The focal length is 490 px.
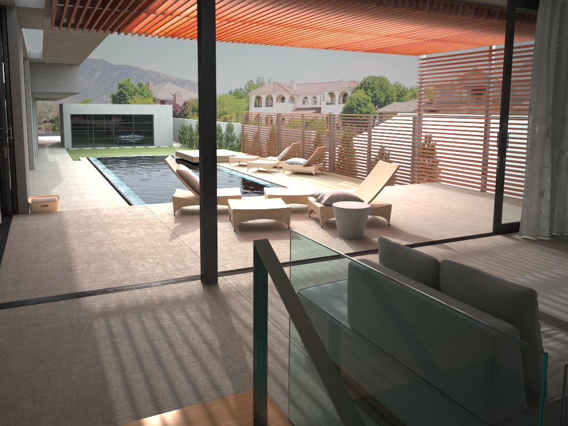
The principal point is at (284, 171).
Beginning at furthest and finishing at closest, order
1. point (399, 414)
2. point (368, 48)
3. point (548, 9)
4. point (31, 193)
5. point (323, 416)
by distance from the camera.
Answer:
point (31, 193), point (368, 48), point (548, 9), point (323, 416), point (399, 414)

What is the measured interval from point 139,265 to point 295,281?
3032 millimetres

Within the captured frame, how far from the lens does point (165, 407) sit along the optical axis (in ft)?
8.37

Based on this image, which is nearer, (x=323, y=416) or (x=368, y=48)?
(x=323, y=416)

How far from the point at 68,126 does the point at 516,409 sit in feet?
107

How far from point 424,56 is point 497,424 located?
1053 centimetres

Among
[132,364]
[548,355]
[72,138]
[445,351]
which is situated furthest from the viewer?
[72,138]

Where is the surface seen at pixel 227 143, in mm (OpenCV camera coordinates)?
(-2861, -1433, 24668)

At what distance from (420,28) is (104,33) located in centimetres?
502

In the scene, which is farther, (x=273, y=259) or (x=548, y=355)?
(x=548, y=355)

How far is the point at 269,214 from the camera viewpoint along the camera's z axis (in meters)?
6.37

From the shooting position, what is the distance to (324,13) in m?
6.30

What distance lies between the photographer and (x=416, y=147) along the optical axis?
1122 centimetres

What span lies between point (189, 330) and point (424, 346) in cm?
228

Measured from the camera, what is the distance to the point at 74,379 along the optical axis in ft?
9.24

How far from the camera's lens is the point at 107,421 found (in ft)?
8.01

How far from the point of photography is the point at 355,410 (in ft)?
5.22

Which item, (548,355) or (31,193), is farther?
(31,193)

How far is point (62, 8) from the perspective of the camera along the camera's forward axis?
6.47 metres

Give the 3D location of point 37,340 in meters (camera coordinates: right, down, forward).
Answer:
(-1.65, 1.13, 3.27)

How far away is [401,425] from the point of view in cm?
166

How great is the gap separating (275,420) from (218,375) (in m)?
0.53

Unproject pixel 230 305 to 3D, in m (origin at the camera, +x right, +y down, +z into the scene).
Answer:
(-0.42, 1.06, 3.89)
